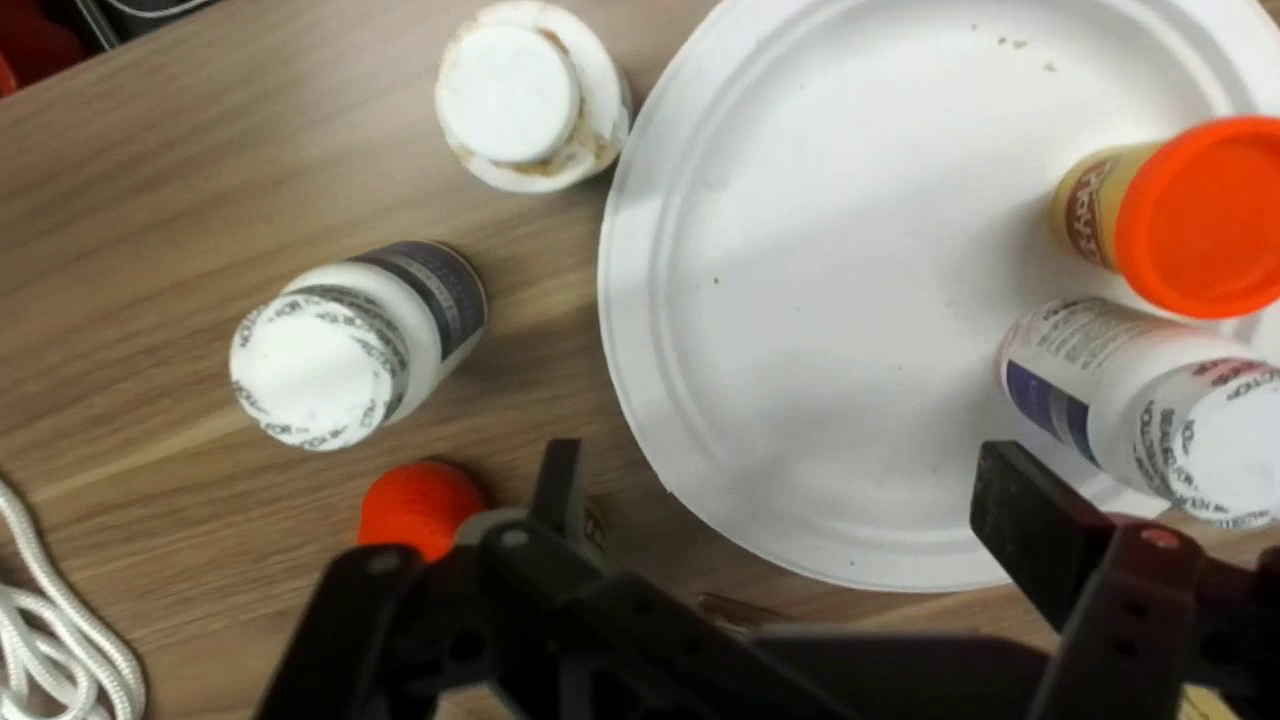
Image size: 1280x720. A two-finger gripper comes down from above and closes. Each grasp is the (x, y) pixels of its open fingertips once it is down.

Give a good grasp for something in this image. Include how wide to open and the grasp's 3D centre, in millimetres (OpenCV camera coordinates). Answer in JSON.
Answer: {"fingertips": [[295, 231], [436, 436]], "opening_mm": 67, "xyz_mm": [-76, -7, 204]}

